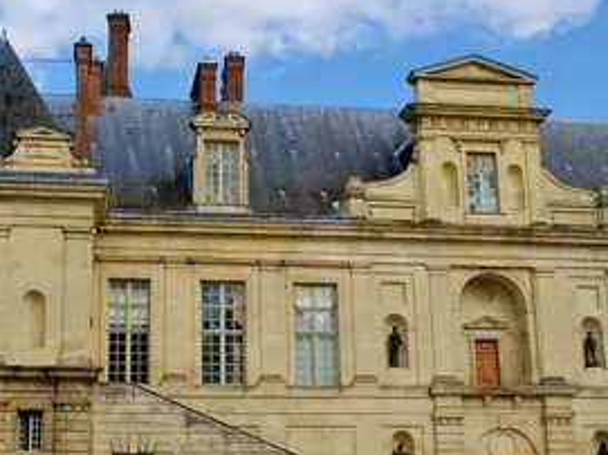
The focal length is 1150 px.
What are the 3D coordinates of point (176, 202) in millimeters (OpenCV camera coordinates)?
(-3501, -676, 31478)

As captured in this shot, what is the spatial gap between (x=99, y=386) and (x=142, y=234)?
5447mm

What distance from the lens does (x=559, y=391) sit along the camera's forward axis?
3100 cm

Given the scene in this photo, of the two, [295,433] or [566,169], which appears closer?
[295,433]

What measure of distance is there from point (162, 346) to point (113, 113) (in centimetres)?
857

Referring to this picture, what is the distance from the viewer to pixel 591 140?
37361 millimetres

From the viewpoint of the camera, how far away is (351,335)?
101 feet

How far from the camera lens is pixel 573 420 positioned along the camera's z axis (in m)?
31.1

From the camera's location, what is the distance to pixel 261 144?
34306 millimetres

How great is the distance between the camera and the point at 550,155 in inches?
1425

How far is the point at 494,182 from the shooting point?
108ft

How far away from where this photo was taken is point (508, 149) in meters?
32.8

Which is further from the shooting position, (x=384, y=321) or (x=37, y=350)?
(x=384, y=321)

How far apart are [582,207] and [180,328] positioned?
11.9m

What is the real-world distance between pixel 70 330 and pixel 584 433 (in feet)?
46.2

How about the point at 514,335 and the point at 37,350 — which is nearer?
the point at 37,350

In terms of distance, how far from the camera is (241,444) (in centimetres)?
2551

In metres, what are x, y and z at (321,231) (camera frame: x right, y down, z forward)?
(0.48, 0.12, 31.22)

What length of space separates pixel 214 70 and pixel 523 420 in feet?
45.0

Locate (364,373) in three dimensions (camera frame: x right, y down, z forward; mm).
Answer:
(1585, 3834, 30438)

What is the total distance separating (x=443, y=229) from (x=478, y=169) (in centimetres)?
228
